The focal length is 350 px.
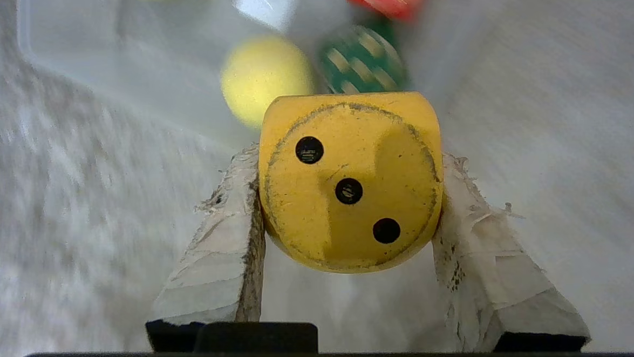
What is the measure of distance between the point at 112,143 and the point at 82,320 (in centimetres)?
27.1

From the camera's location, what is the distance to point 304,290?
1.137ft

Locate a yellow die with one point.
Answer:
(349, 178)

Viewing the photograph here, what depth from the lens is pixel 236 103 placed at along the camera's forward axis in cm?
22.8

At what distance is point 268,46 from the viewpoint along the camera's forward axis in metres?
0.224

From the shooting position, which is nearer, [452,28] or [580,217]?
[452,28]

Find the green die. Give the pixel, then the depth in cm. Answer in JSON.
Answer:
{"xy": [361, 62], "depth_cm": 20.4}

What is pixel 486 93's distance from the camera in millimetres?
245

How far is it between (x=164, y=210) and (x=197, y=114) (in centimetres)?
11.3

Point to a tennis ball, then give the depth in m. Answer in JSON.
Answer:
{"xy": [265, 79], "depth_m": 0.216}

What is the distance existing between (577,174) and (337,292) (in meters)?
0.223

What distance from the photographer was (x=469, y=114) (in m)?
0.252

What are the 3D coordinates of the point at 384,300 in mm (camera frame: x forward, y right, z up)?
(329, 64, -116)

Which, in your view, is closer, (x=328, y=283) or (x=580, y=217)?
(x=580, y=217)

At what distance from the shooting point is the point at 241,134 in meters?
0.298

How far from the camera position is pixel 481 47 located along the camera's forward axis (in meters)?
0.235

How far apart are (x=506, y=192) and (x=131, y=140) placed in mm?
331

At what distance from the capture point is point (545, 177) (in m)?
0.256

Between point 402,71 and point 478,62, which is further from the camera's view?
point 478,62

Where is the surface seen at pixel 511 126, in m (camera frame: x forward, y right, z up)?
(0.249, 0.140, 0.037)
